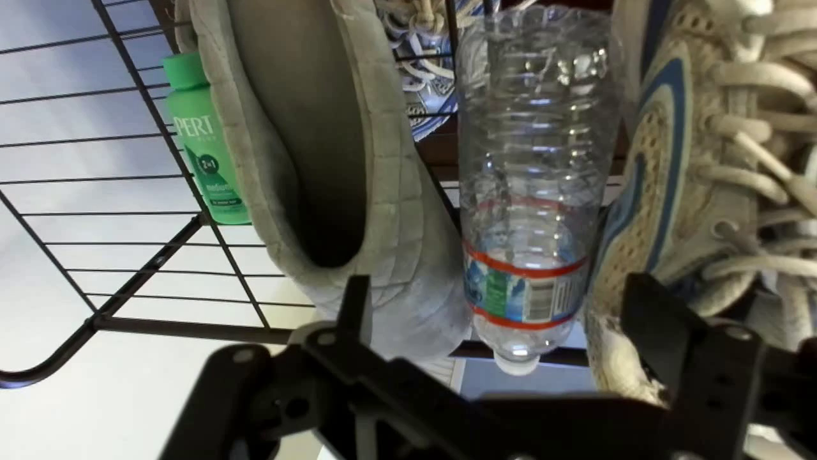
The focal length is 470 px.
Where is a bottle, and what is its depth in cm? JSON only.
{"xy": [196, 123], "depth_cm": 25.8}
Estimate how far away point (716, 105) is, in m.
0.14
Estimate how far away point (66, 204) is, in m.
0.76
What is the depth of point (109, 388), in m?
0.84
